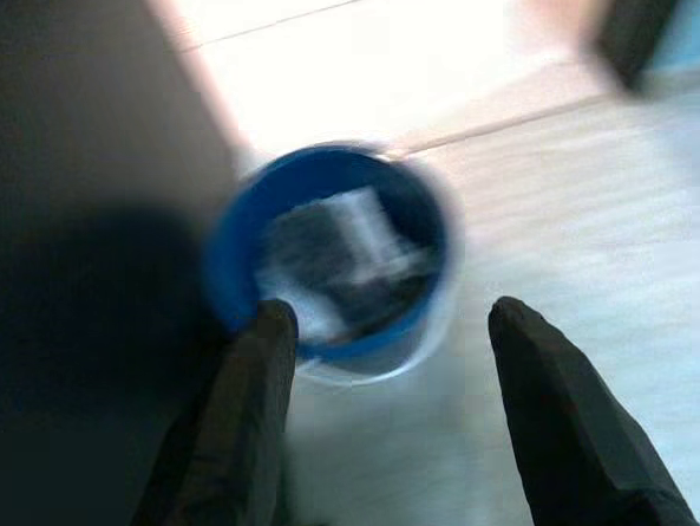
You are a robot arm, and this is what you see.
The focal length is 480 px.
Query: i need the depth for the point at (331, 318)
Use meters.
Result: ~0.64 meters
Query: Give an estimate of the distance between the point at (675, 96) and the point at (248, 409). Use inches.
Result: ~45 inches
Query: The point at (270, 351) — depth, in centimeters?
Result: ~8 centimeters
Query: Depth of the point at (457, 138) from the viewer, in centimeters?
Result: ~99 centimeters
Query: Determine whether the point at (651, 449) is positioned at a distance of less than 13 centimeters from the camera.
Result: yes
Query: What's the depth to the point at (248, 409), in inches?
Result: ~3 inches
